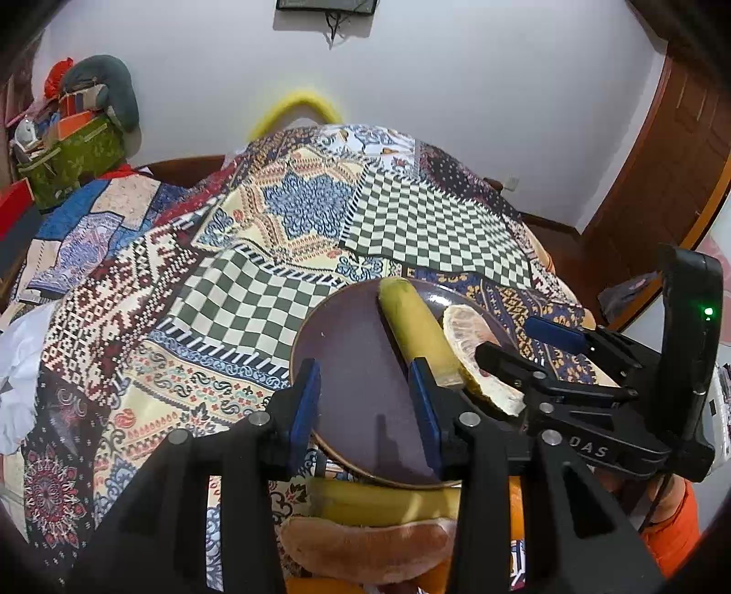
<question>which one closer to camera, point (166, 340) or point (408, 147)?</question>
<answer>point (166, 340)</answer>
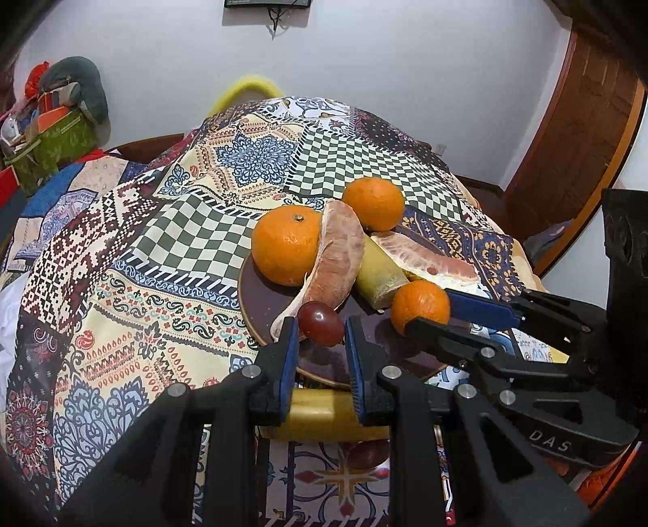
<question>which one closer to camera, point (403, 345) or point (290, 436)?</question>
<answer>point (290, 436)</answer>
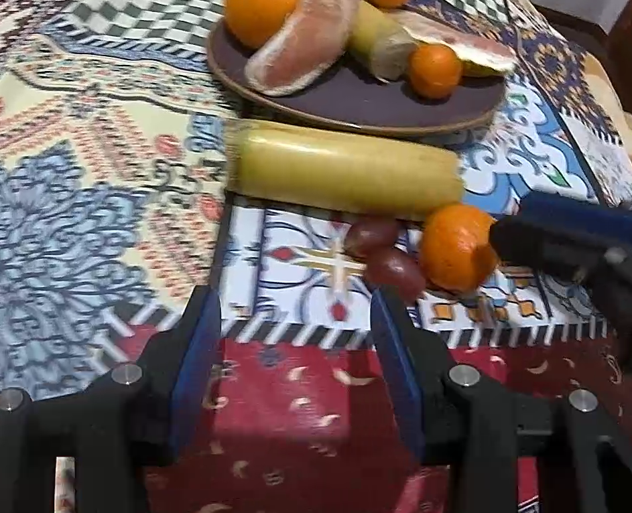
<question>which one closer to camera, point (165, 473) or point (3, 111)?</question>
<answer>point (165, 473)</answer>
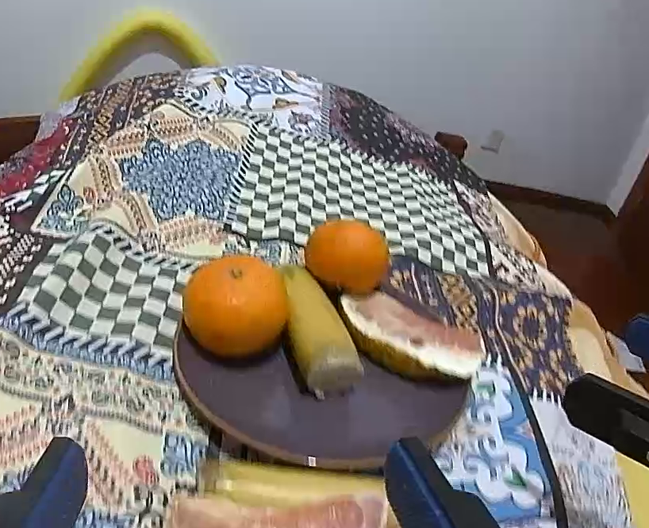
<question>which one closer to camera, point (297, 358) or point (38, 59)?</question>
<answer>point (297, 358)</answer>
